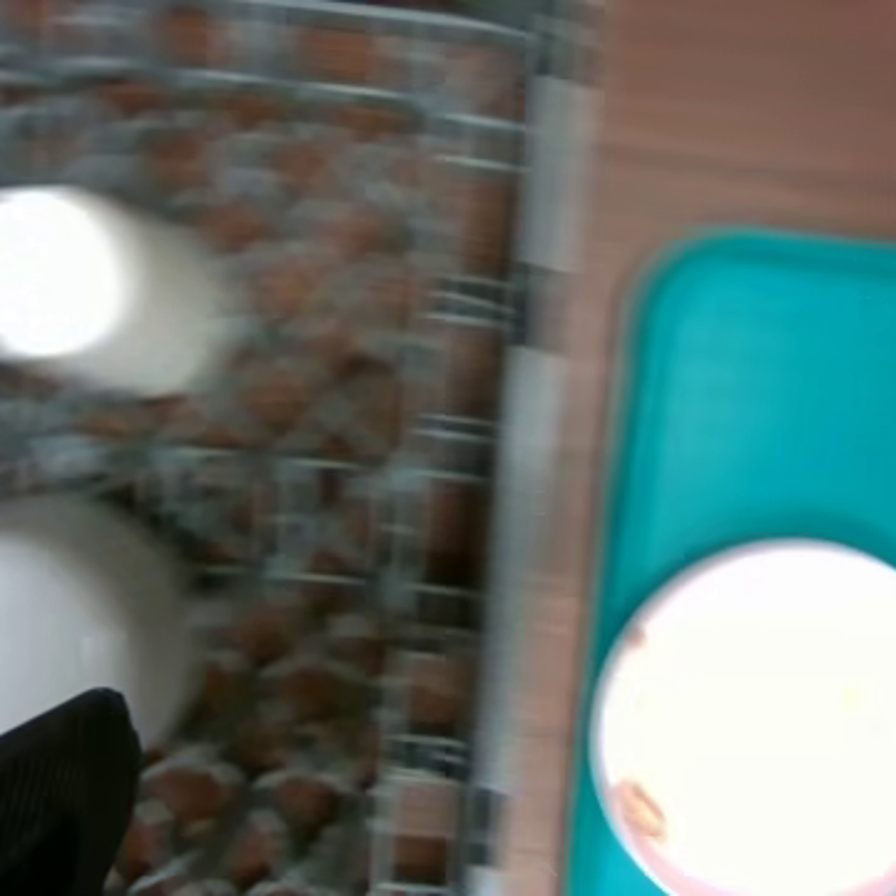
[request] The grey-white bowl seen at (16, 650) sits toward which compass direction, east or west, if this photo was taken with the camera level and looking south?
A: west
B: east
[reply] B
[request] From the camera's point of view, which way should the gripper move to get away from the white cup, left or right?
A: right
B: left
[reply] A
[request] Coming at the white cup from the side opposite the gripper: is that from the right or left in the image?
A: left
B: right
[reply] A
